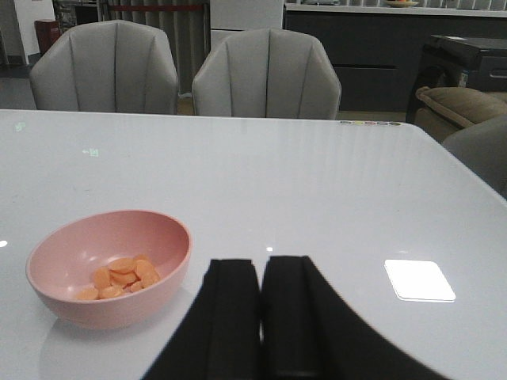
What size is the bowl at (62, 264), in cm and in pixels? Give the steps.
True size ≈ 12.3 cm
Edge pixels: (34, 289), (189, 250)
Size in the image = √((189 − 34)² + (289 − 250)²) = 160 px
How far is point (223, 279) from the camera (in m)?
0.100
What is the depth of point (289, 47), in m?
1.300
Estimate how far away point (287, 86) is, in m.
1.309
